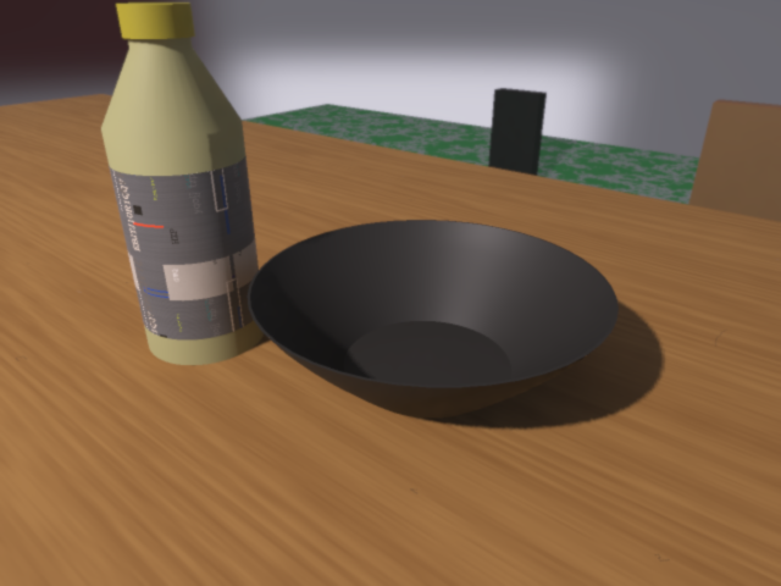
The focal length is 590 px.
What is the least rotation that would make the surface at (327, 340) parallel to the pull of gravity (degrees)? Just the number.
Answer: 45
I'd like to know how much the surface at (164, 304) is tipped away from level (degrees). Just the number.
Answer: 90
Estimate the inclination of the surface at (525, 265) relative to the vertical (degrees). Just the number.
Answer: 40
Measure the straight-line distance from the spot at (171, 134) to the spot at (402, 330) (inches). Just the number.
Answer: 5.9
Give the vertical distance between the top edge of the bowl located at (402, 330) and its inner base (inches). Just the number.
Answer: 1.8
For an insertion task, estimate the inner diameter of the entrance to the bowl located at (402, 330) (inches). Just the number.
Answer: 6.4
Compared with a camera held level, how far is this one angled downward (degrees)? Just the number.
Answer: 27
